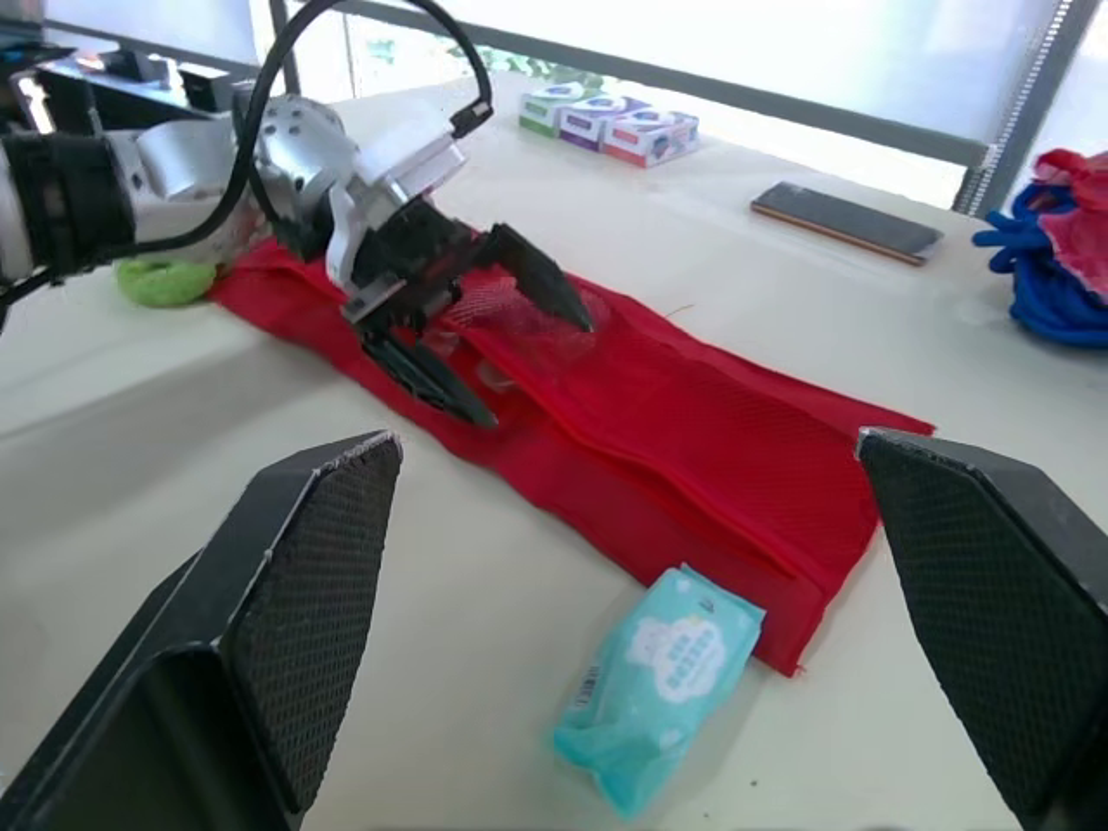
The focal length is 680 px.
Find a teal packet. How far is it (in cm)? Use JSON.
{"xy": [670, 662], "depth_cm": 23.8}
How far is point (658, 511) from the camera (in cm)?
31.2
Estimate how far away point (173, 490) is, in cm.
32.6
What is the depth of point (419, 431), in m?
0.362
